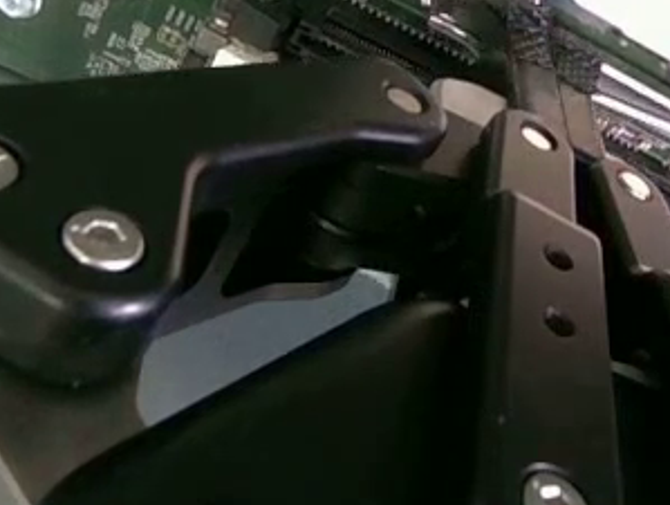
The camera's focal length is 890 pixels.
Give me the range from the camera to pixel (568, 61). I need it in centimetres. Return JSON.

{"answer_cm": 14.3}

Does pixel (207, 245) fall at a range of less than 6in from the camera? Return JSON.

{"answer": true}

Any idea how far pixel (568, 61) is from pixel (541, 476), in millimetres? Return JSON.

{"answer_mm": 94}

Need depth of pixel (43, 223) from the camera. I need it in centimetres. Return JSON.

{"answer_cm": 7.4}

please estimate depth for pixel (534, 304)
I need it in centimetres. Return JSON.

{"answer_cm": 8.2}

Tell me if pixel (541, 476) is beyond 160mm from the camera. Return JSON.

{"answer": false}

